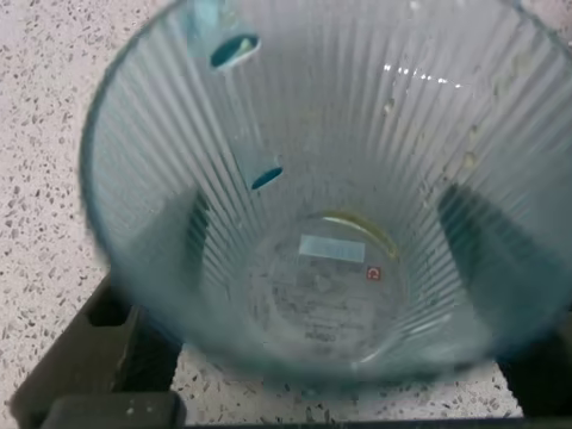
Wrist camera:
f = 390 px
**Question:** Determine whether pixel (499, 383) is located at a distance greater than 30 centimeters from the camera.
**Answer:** no

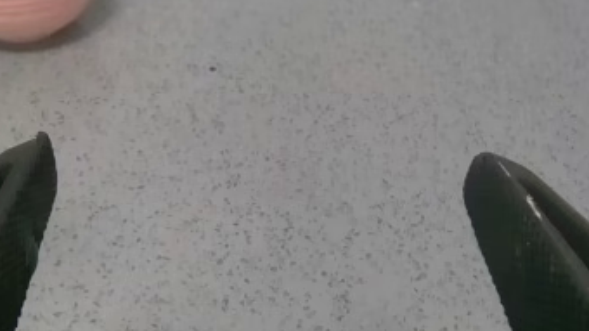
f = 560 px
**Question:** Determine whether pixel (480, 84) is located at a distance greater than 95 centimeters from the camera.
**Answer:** no

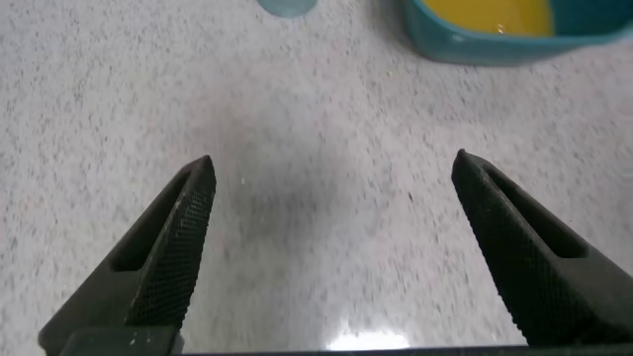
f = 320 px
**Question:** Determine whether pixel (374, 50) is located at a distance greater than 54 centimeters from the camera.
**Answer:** no

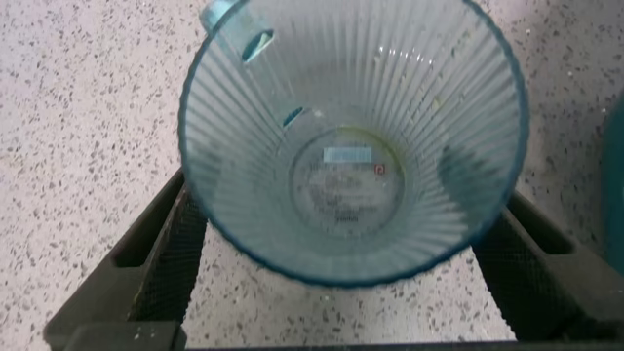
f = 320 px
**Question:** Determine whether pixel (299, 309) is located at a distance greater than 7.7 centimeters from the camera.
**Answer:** yes

